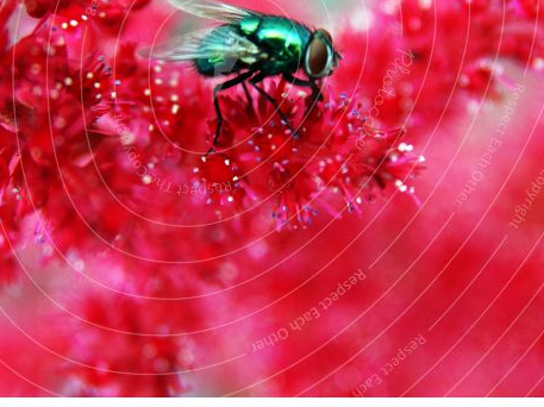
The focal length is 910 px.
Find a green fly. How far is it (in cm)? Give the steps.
Pixel: (251, 50)
Edges: (151, 52), (335, 64)
Apparent size = √((335 - 151)² + (64 - 52)²) = 184 px
Physical size ≈ 1.0 cm
Depth = focal length × physical size / apparent size = 910 × 1.0 / 184 = 4.9 cm
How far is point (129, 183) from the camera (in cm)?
4.9
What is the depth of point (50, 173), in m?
0.048
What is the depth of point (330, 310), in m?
0.055
